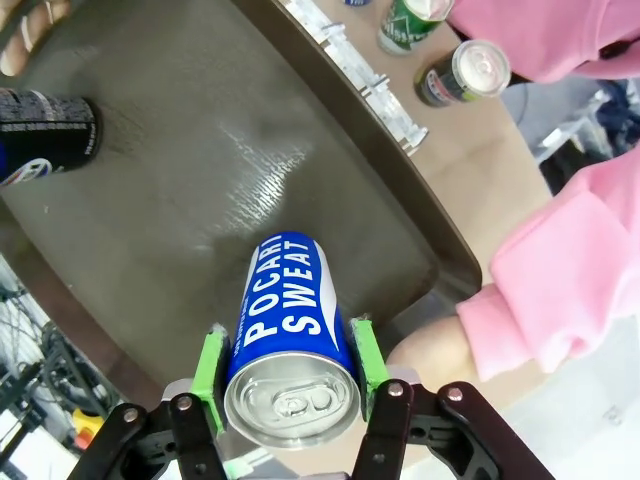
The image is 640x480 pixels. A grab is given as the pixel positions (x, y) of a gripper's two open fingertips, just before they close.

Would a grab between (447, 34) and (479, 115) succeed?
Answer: Yes

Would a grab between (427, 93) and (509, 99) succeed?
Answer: Yes

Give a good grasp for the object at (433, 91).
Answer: [[453, 37], [486, 108]]

